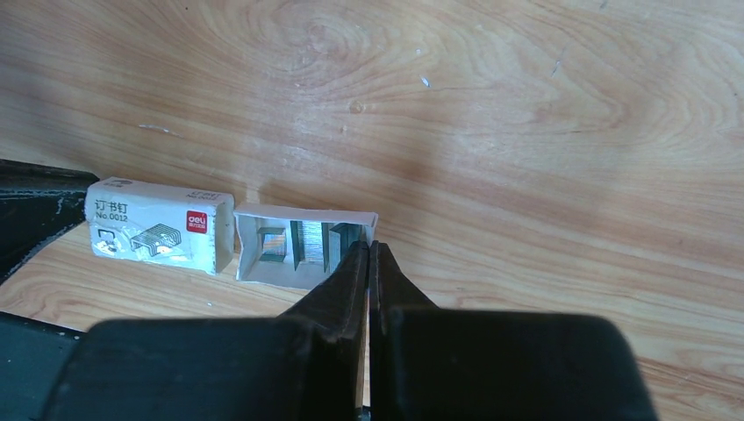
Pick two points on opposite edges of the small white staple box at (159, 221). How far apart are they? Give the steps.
Real size: about 3.1 cm
Endpoints: (154, 262), (165, 186)
Size in pixels = sqrt((165 - 154)^2 + (262 - 186)^2) = 77 px
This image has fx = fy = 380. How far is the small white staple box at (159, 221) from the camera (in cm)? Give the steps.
Distance from the camera = focal length * real size / size in pixels = 380 * 3.1 / 77 = 15.3 cm
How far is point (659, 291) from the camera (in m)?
0.157
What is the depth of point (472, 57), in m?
0.134
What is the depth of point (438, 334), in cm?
3.3
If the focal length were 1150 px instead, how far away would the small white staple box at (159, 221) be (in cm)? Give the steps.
Distance from the camera = focal length * real size / size in pixels = 1150 * 3.1 / 77 = 46.3 cm
